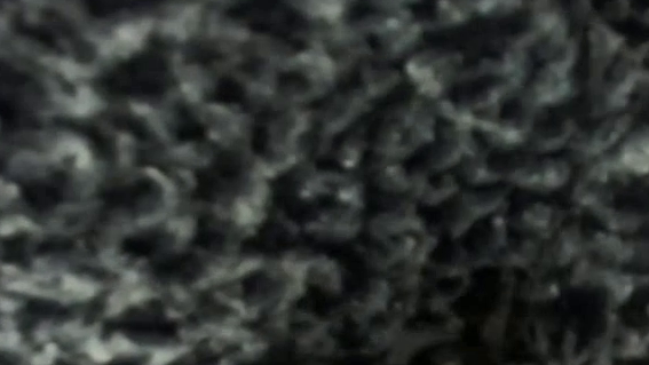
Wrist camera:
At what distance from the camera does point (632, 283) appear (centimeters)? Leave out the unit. 11.2
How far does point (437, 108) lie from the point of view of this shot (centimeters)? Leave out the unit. 10.8
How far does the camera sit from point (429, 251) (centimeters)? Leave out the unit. 11.8
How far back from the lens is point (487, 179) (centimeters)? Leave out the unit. 11.2
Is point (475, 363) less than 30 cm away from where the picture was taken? Yes
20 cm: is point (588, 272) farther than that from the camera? No
